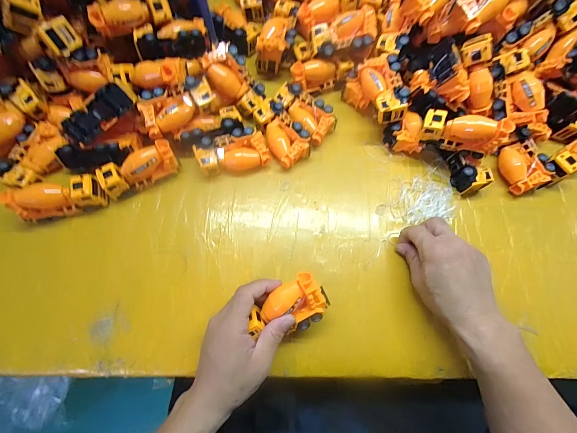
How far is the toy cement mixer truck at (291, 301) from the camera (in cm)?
31.9
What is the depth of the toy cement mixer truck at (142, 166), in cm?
40.7
